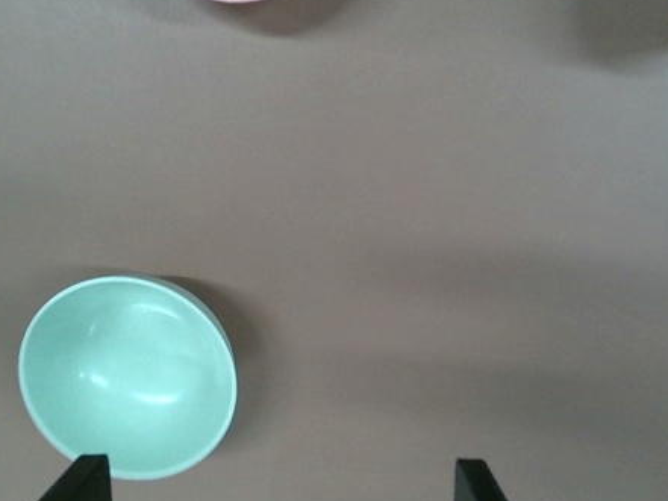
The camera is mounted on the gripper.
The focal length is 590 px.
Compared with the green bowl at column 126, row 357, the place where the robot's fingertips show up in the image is lower.
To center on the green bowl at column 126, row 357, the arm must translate left.
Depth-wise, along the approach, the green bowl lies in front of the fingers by 24 centimetres.
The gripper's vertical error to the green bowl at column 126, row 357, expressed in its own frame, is 4 centimetres down.
